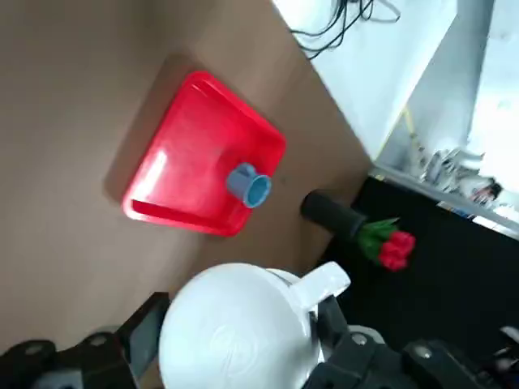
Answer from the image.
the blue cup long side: 9.3 centimeters
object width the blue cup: 6.4 centimeters
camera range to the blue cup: 63.5 centimeters
